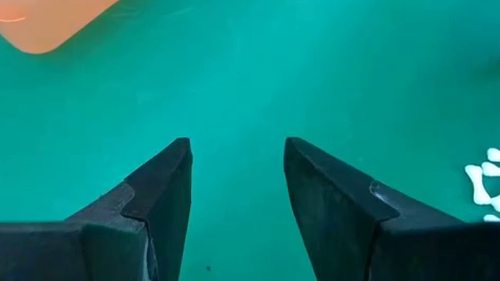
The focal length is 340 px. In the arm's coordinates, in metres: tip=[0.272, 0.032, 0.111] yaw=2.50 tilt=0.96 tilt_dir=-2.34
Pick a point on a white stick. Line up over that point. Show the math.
White stick: at (496, 155)
Going straight down, the gripper lands at: (194, 227)
Gap right in the image ≈ 0.203 m
Gap up in the image ≈ 0.048 m
Image right, in the arm's axes = (cos(yaw), sin(yaw)) = (cos(2.50), sin(2.50)) = (-0.801, 0.598)
Image up, in the arm's axes = (-sin(yaw), cos(yaw)) = (-0.598, -0.801)
Move = gap right * image right + gap up * image up = 0.203 * (-0.801, 0.598) + 0.048 * (-0.598, -0.801) = (-0.191, 0.083) m
Target = tip + move = (0.272, 0.032) + (-0.191, 0.083) = (0.081, 0.115) m
Distance to move = sqrt((-0.191)^2 + 0.083^2) = 0.208 m
Lined up already (within 0.02 m)? 0.208 >= 0.02, so no
